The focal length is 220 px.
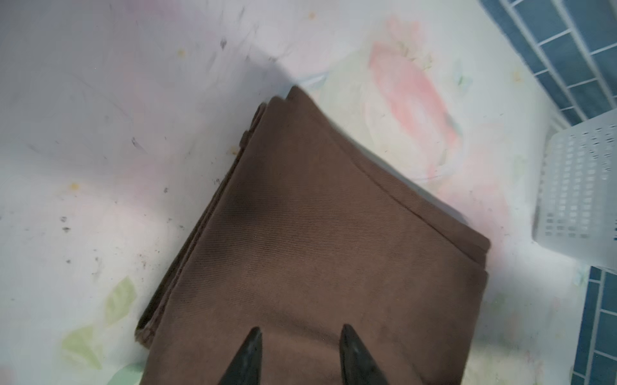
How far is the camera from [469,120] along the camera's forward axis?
0.31m

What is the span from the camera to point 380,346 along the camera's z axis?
212 mm

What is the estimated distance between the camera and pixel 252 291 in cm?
16.6

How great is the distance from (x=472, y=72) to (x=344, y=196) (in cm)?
30.0

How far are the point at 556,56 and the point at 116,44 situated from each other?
2.056 feet

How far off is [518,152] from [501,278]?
20.7cm

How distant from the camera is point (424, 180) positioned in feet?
0.91

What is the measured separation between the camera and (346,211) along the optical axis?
0.620ft

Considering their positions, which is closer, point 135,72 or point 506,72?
point 135,72

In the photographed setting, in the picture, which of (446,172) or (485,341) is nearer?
(446,172)

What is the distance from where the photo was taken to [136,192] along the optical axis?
153mm

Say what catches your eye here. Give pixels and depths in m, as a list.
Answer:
- flowery tabletop [100,133]: 0.144 m

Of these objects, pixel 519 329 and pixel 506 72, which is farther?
pixel 519 329

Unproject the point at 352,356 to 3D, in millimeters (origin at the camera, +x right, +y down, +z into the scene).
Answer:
(18, 47, 74)

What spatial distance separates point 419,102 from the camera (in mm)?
269

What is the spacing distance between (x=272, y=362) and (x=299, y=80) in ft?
0.75

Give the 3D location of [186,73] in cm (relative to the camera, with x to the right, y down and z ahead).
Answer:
(-8.6, -9.6, 16.3)

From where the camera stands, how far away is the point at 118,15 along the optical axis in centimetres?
14.6
